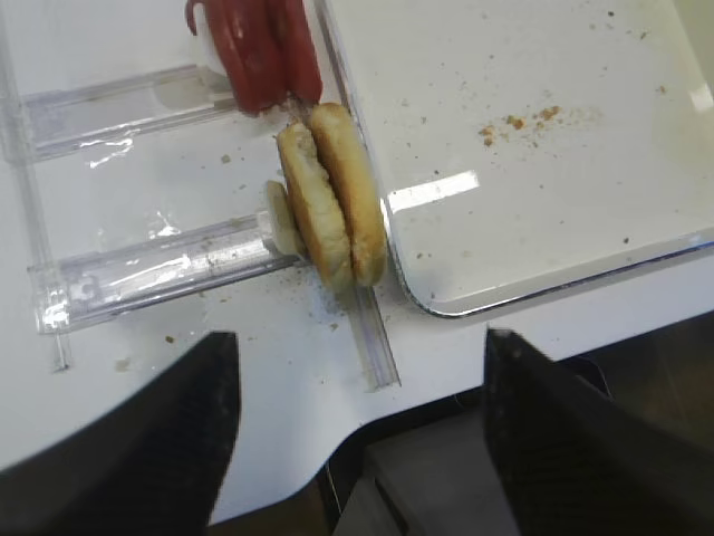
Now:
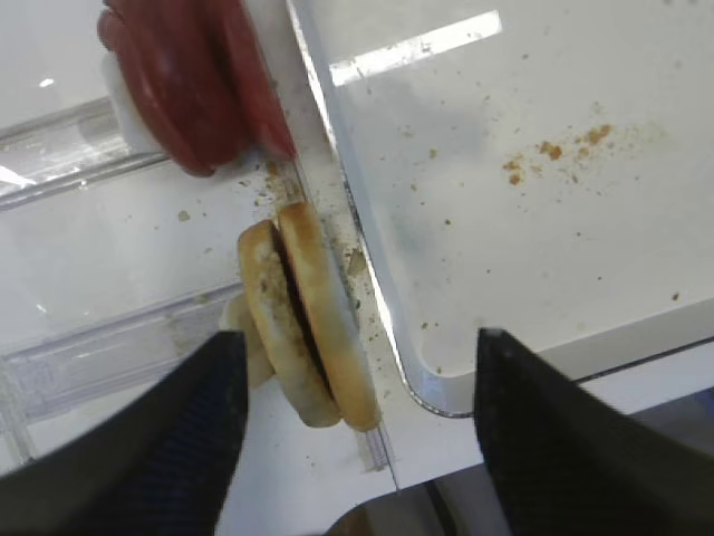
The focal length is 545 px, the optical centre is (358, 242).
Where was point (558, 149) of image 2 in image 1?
[520, 121]
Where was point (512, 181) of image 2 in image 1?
[486, 143]
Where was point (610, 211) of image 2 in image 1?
[566, 170]
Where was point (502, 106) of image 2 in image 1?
[475, 89]
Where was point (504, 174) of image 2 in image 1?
[480, 138]
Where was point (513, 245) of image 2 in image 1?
[490, 192]
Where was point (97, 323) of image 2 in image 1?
[144, 242]
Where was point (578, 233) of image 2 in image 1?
[542, 186]
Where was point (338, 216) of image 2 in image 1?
hidden
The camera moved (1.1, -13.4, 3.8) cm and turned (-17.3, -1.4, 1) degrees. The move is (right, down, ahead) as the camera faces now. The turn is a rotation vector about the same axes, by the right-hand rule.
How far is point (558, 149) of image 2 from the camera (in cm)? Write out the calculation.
In image 1: (520, 121)
Lens distortion: small
Without the rotation = (520, 121) rotated by (17.3, 1.4, -1) degrees = (552, -76)
Disparity in y = -76 − 149 = -225 px
Pixels from centre = -76 − 242 = -318 px
Depth = (focal length × move down − pixels from centre × move ahead) ÷ disparity = (545 × (-13.4) − (-318) × 3.8) ÷ (-225) = (-7303 − (-1208.4)) ÷ (-225) = -6094.6 ÷ (-225) = 27.1 cm
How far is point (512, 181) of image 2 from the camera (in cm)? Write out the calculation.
In image 1: (486, 143)
Lens distortion: small
Without the rotation = (486, 143) rotated by (17.3, 1.4, -1) degrees = (512, -47)
Disparity in y = -47 − 181 = -228 px
Pixels from centre = -47 − 242 = -289 px
Depth = (focal length × move down − pixels from centre × move ahead) ÷ disparity = (545 × (-13.4) − (-289) × 3.8) ÷ (-228) = (-7303 − (-1098.2)) ÷ (-228) = -6204.8 ÷ (-228) = 27.2 cm
